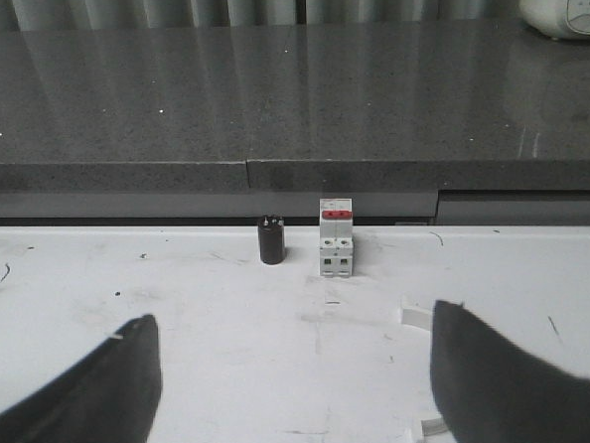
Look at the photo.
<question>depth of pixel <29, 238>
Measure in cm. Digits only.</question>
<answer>62.5</answer>
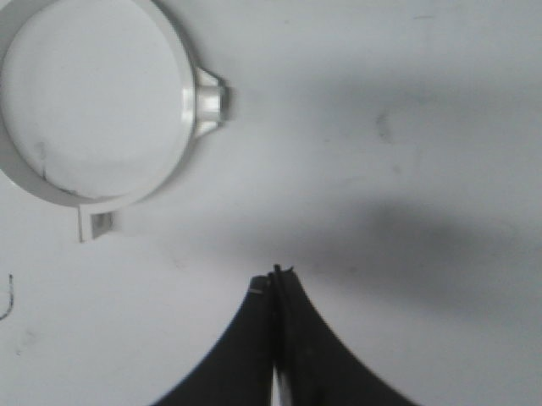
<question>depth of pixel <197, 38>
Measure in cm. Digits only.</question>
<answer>21.5</answer>
